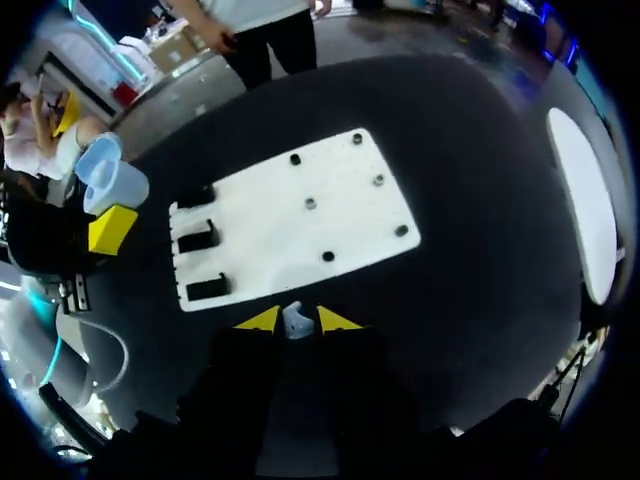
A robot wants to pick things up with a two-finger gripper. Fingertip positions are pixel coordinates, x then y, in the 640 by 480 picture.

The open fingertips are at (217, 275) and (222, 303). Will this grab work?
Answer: Yes

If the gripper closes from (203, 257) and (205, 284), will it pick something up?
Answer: No

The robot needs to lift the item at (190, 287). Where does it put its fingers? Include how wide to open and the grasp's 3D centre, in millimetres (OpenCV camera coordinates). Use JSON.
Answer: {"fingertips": [[211, 271], [220, 307]], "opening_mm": 43, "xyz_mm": [-106, 65, 224]}

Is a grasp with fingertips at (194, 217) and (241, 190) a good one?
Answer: No

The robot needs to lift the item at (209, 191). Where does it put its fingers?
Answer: [[180, 212], [223, 187]]

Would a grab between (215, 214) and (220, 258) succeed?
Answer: Yes

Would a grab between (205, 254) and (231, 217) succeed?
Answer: No

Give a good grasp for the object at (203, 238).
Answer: [[202, 226], [207, 258]]

